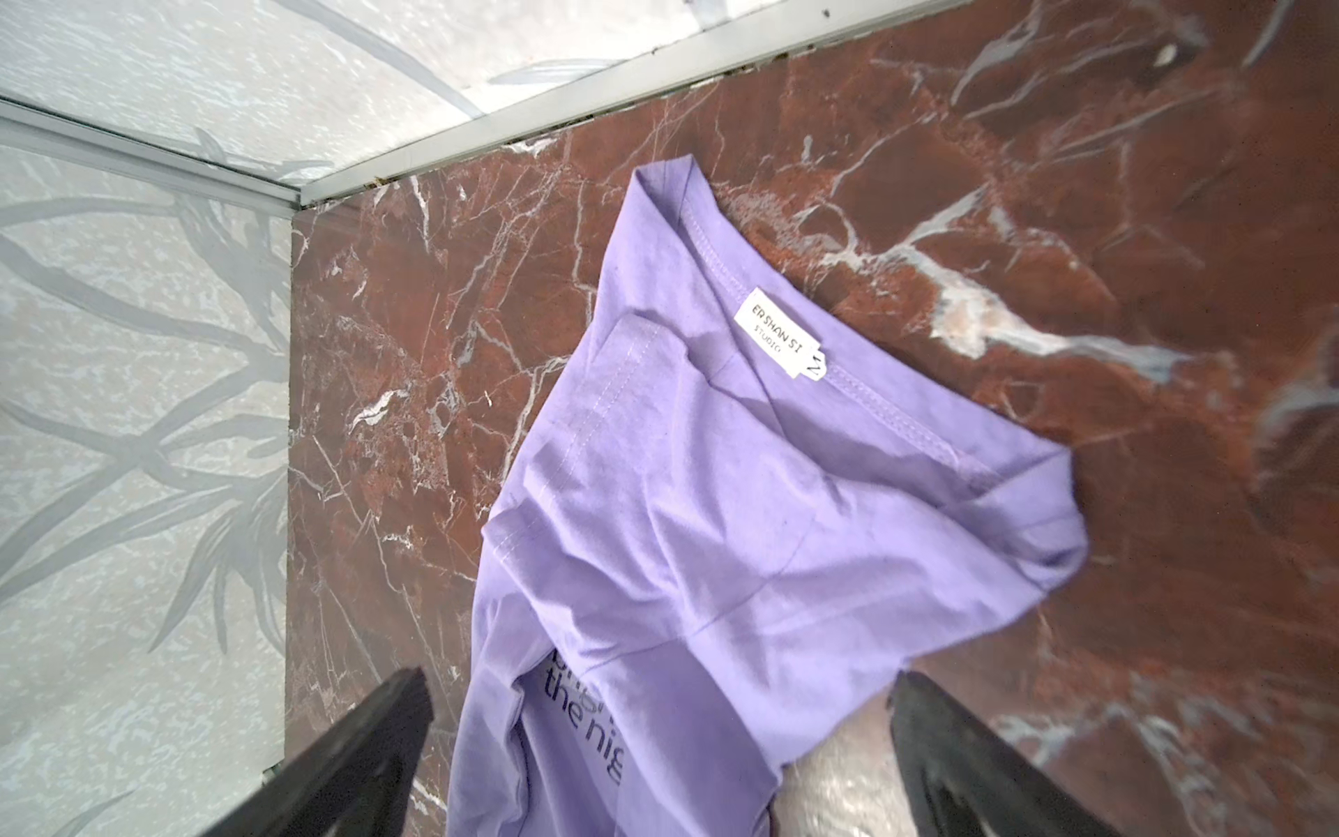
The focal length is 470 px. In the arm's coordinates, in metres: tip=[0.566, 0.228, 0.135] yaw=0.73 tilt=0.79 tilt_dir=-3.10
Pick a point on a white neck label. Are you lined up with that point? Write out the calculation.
White neck label: pixel (788, 344)
Where the gripper would land if lowered straight down: (832, 554)
Gap right in the picture: about -0.018 m
Gap up in the picture: about 0.080 m
Picture right, in the arm's axes = (cos(yaw), sin(yaw)) = (cos(0.73), sin(0.73)) = (0.745, 0.667)
Picture up, in the arm's axes = (-sin(yaw), cos(yaw)) = (-0.667, 0.745)
Move = gap right * picture right + gap up * picture up = -0.018 * (0.745, 0.667) + 0.080 * (-0.667, 0.745) = (-0.067, 0.048) m
Goal = tip + move = (0.566, 0.228) + (-0.067, 0.048) = (0.499, 0.276) m
Length of the move = sqrt((-0.067)^2 + 0.048^2) = 0.082 m
Lined up (within 0.02 m)? 0.082 >= 0.02, so no
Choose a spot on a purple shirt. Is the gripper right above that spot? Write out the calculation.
Purple shirt: pixel (750, 533)
Where the gripper would land if lowered straight down: (832, 554)
Gap right in the picture: about -0.036 m
Gap up in the picture: about 0.003 m
Picture right, in the arm's axes = (cos(yaw), sin(yaw)) = (cos(0.73), sin(0.73)) = (0.745, 0.667)
Picture up, in the arm's axes = (-sin(yaw), cos(yaw)) = (-0.667, 0.745)
Move = gap right * picture right + gap up * picture up = -0.036 * (0.745, 0.667) + 0.003 * (-0.667, 0.745) = (-0.029, -0.022) m
Goal = tip + move = (0.566, 0.228) + (-0.029, -0.022) = (0.537, 0.206) m
Length of the move = sqrt((-0.029)^2 + (-0.022)^2) = 0.036 m
Lined up (within 0.02 m)? 0.036 >= 0.02, so no
